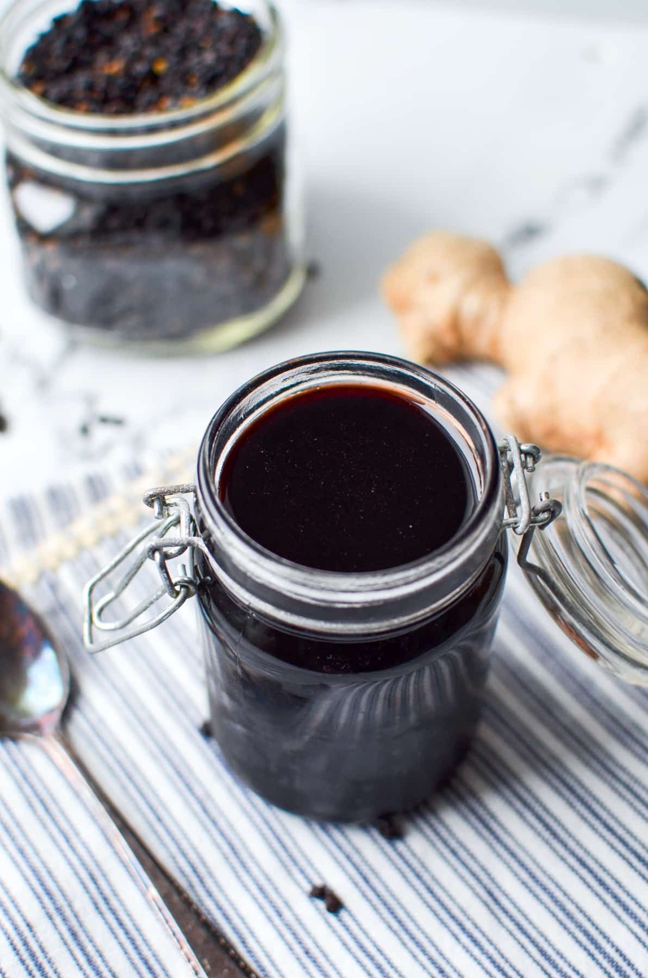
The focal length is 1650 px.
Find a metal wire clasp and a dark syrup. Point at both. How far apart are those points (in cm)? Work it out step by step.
Metal wire clasp: pixel (157, 552), depth ≈ 37.2 cm
Dark syrup: pixel (355, 681), depth ≈ 37.0 cm
Gap in the image plane ≈ 5.3 cm
Depth gap = 37.2 − 37.0 = 0.2 cm
Total distance = √(gap in the image plane² + depth gap²) = √(5.3² + 0.2²) = 5.3 cm
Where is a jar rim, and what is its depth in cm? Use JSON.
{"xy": [337, 586], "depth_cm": 34.5}
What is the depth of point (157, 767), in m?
0.44
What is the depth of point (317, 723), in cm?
38.8
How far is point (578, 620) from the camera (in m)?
0.40
